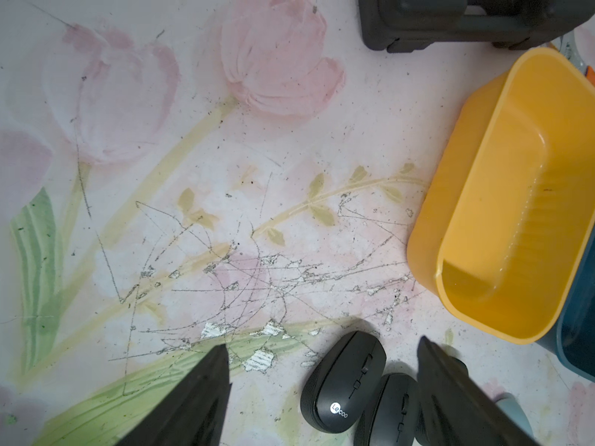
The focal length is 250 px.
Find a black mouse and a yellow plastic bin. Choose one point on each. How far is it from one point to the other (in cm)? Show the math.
Black mouse: at (346, 377), depth: about 23.3 cm
Yellow plastic bin: at (499, 236), depth: about 30.0 cm
Offset in the image plane: about 22.4 cm
Depth offset = 30.0 - 23.3 = 6.7 cm
Distance = sqrt(offset in the image plane^2 + depth offset^2) = sqrt(22.4^2 + 6.7^2) = 23.4 cm
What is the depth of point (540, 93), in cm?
26.4
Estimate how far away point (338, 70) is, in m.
0.24
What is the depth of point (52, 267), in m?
0.19
